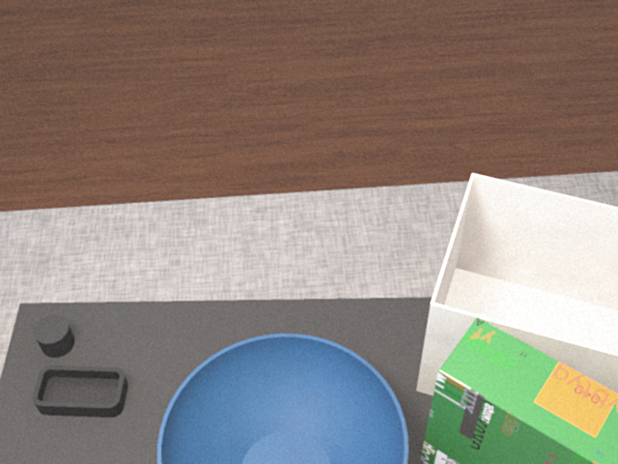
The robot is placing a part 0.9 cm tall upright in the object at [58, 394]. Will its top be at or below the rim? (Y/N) Y
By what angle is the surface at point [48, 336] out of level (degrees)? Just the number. 0
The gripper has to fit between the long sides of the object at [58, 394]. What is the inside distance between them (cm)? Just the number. 3.0
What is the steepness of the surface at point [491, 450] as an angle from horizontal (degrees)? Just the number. 90
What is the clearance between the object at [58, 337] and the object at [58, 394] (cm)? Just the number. 1.7
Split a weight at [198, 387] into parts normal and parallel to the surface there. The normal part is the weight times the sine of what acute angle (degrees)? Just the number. 24
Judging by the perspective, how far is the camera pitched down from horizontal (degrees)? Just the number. 50
